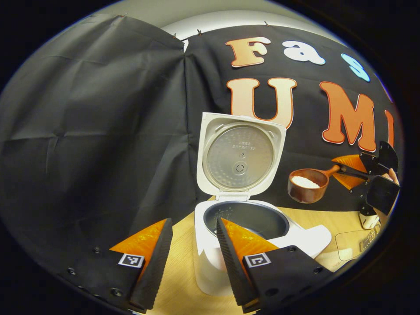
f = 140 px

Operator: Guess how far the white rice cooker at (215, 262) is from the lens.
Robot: Depth: 11.2 cm.
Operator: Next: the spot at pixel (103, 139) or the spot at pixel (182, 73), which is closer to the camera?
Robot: The spot at pixel (103, 139), it seems.
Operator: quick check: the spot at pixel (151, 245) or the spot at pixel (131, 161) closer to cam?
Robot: The spot at pixel (151, 245) is in front.
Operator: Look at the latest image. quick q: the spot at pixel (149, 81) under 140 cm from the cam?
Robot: yes
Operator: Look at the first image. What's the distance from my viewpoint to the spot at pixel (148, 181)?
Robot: That's 58.9 cm.
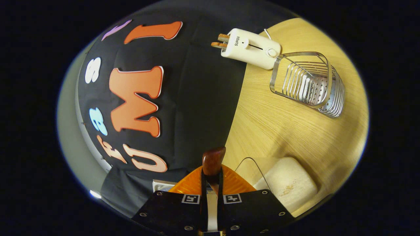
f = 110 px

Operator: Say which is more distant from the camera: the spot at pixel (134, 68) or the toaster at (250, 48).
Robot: It would be the spot at pixel (134, 68).
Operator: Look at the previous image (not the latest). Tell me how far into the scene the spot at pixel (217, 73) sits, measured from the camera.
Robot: Its depth is about 66.5 cm.
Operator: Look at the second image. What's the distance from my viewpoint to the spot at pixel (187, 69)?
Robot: I'd say 35.6 cm.
